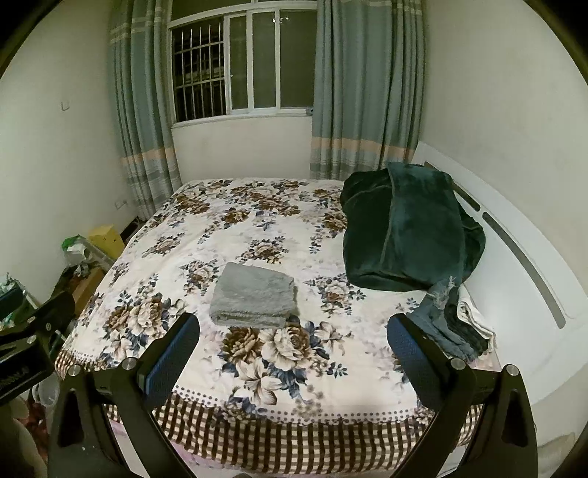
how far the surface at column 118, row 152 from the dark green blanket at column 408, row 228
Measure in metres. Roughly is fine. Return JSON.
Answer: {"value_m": 2.5}
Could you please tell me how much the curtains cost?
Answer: The photo can't show that.
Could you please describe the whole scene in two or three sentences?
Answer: A bed with a floral cover and a checkered border stands in a pale-walled room, below a window framed by long grey-green curtains. A folded grey cloth lies near the middle of the bed, with a dark green cloth heap and some other fabric items towards the right. Black gripper parts are visible along the lower part of the view, and assorted items sit beside the bed on the left.
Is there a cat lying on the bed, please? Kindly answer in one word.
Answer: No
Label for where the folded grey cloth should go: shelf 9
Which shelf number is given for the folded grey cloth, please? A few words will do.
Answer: Shelf 9
